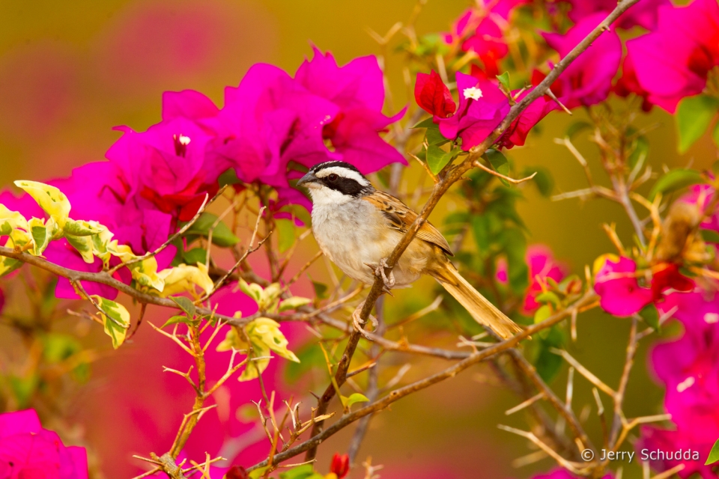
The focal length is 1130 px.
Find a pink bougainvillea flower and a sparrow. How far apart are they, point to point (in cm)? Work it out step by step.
Pink bougainvillea flower: at (270, 126), depth: about 56.3 cm
Sparrow: at (377, 233), depth: about 63.7 cm
Gap across the image: about 7.6 cm
Depth gap = 63.7 - 56.3 = 7.4 cm
Total distance = sqrt(gap across the image^2 + depth gap^2) = sqrt(7.6^2 + 7.4^2) = 10.6 cm
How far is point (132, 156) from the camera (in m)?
0.553
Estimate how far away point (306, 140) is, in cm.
56.9
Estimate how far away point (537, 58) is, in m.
0.780
